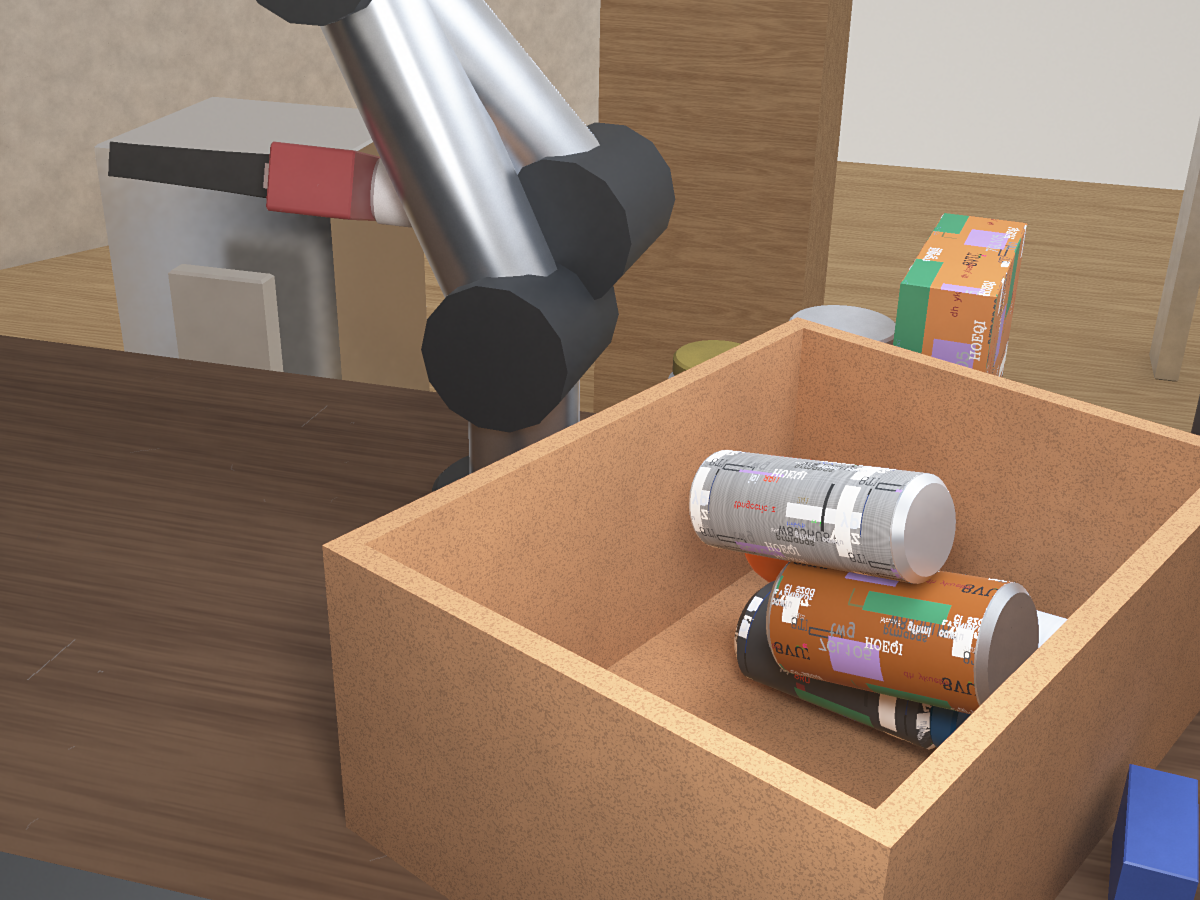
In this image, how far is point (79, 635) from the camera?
0.868m

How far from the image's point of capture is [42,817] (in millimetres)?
720

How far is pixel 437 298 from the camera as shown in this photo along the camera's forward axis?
3833 millimetres

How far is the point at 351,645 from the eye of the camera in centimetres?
65.4

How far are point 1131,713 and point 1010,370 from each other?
2.885 metres

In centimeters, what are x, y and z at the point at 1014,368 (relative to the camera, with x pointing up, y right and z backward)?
(20.4, 104.0, -345.9)

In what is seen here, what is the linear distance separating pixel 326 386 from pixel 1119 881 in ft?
2.601

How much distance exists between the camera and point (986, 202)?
476.6 cm

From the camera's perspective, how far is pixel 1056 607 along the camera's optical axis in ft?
2.766

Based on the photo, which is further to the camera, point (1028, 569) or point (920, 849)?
point (1028, 569)

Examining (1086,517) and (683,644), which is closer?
(1086,517)

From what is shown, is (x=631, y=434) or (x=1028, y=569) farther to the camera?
(x=1028, y=569)

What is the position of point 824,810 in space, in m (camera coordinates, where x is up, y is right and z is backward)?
(-0.127, 0.079, -0.485)

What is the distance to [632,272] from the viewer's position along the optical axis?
2830 mm

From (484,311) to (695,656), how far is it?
25.4cm

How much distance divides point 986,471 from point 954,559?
69 mm

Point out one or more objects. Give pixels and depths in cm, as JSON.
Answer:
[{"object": "can", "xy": [902, 633], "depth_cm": 66.0}]

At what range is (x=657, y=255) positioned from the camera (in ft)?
9.187
